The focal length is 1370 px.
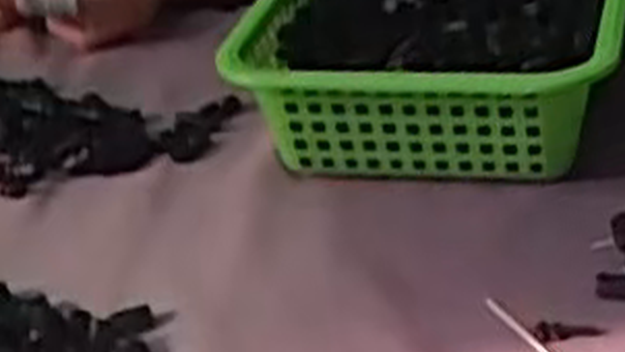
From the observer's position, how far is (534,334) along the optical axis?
2.090ft

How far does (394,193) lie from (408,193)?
0.43 inches

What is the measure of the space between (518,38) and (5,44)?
42.0cm

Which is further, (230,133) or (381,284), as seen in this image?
(230,133)

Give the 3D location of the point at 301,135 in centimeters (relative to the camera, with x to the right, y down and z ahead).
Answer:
(-0.6, -2.2, 76.7)

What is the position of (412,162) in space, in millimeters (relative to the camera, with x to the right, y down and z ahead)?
(57, -8, 774)

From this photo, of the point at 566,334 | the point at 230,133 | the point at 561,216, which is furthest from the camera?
the point at 230,133

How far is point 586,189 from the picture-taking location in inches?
28.85

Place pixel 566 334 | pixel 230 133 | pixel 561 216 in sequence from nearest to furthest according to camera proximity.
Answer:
pixel 566 334 → pixel 561 216 → pixel 230 133

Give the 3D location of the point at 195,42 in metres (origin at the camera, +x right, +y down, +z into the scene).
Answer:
(-0.085, -0.098, 1.028)

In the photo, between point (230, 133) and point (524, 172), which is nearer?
point (524, 172)

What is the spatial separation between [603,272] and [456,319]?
0.250ft

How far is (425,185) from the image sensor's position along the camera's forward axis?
0.772 metres

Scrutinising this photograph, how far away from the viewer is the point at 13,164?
83.6 cm

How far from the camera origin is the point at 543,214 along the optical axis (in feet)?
2.388

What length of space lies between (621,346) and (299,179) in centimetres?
23.7

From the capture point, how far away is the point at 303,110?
74.8 centimetres

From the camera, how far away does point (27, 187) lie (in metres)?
0.821

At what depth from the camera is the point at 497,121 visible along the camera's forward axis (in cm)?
73.2

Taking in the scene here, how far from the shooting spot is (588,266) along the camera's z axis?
68.5cm

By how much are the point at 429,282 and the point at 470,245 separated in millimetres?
36

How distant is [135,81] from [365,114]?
35.2 centimetres
